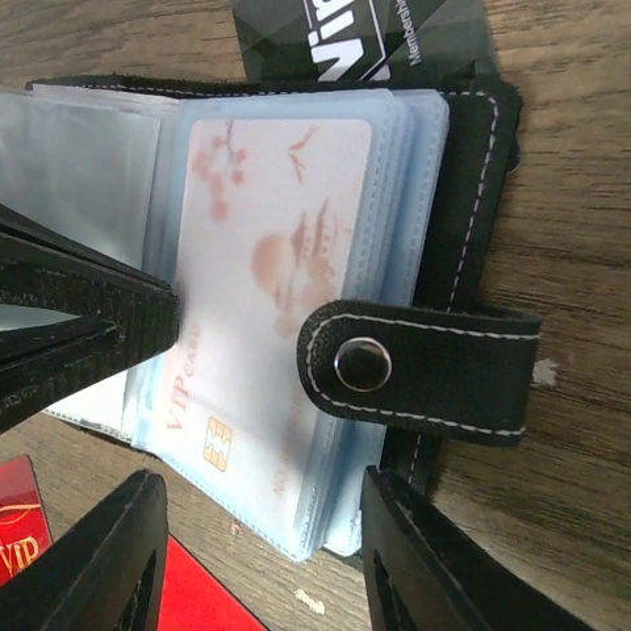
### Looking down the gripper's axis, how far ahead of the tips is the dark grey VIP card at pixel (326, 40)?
2.4 inches

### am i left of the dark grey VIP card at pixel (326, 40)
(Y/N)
Y

